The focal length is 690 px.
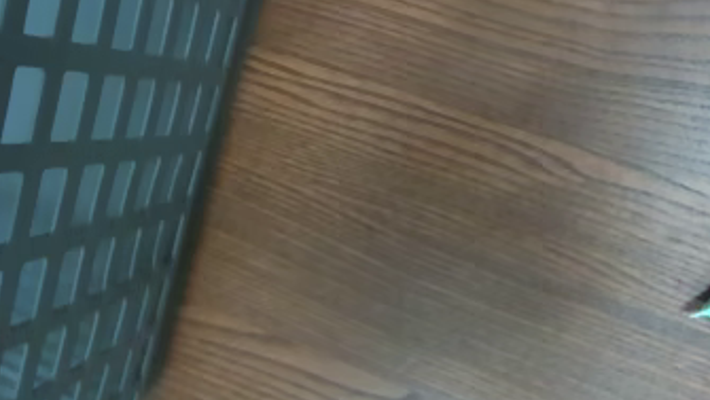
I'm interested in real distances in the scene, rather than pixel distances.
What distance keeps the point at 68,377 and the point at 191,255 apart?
0.118 meters

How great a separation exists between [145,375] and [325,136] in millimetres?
182

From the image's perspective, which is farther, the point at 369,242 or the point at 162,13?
the point at 369,242

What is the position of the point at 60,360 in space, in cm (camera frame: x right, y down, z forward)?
(-13.1, 7.2, 31.7)

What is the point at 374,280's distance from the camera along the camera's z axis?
1.306 feet

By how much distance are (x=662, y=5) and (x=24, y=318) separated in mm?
323

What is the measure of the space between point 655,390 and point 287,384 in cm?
21.3

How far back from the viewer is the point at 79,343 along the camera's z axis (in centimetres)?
33.1

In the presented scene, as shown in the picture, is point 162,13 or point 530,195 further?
point 530,195

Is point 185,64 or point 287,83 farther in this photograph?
point 287,83

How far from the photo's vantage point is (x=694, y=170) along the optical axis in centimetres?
33.7

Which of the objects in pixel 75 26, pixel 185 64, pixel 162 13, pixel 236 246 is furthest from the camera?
pixel 236 246

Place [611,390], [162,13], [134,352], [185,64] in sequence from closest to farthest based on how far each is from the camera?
[162,13], [185,64], [611,390], [134,352]

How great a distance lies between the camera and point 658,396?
13.87 inches

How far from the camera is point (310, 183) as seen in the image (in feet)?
1.330

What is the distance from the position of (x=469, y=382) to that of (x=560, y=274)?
0.081 metres

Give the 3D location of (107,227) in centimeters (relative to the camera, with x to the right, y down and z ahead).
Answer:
(-11.1, 1.3, 31.9)

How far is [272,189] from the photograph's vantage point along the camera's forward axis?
0.413 m

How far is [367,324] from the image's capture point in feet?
1.320

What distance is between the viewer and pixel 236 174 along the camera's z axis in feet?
1.378

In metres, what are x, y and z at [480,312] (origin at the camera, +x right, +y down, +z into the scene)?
(0.070, 0.063, 0.380)

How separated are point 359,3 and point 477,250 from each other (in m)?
0.153

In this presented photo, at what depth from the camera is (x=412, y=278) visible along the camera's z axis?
1.283ft
